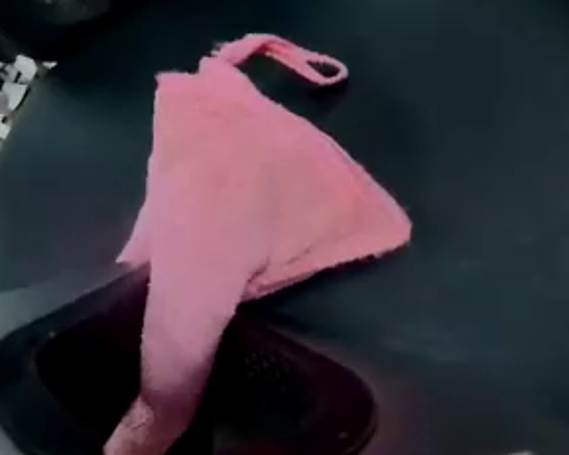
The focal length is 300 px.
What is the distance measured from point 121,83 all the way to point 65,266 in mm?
134

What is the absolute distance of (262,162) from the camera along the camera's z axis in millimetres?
89

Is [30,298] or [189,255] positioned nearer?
[30,298]

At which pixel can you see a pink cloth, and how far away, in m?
(245,199), 0.086 m

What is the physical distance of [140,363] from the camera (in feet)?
0.300

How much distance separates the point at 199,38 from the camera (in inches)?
5.88

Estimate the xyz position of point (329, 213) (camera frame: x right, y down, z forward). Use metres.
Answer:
(0.015, -0.004, 0.102)

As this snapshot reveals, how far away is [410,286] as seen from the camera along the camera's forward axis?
8.1 centimetres

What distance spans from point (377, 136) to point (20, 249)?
0.209m

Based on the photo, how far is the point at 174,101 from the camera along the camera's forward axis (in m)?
0.093

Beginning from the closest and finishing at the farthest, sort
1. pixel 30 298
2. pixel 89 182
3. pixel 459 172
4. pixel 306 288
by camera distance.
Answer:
pixel 30 298
pixel 459 172
pixel 306 288
pixel 89 182

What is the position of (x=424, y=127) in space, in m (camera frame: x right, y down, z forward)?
(0.043, -0.027, 0.087)

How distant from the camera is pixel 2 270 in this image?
0.489 feet

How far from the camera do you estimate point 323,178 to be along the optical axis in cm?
10.0

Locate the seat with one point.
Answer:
(540, 121)

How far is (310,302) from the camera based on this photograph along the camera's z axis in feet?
0.364

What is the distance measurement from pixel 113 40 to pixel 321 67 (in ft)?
0.775

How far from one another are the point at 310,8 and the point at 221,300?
0.418ft

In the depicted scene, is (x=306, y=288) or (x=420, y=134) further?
(x=306, y=288)
